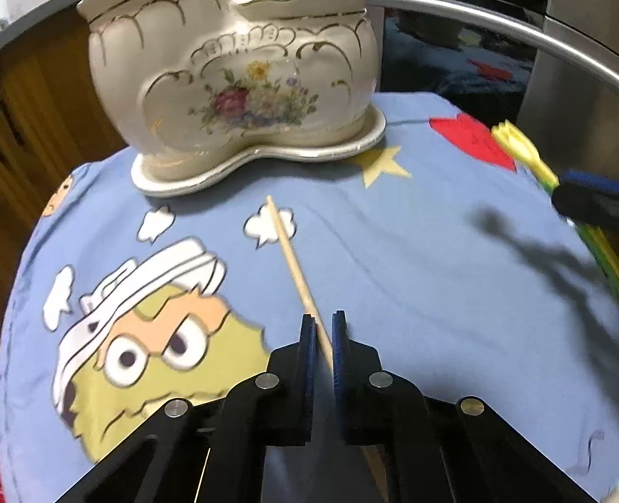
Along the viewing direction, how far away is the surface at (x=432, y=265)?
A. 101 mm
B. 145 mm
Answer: B
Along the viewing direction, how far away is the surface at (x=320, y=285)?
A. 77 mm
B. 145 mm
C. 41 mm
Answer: B
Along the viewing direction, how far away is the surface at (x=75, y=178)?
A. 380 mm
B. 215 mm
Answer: B
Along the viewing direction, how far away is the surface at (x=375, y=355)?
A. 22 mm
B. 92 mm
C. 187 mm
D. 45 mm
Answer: B
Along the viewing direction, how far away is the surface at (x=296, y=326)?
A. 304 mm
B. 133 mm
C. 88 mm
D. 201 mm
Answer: B
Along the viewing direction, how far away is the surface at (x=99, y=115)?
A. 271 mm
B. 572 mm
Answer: B
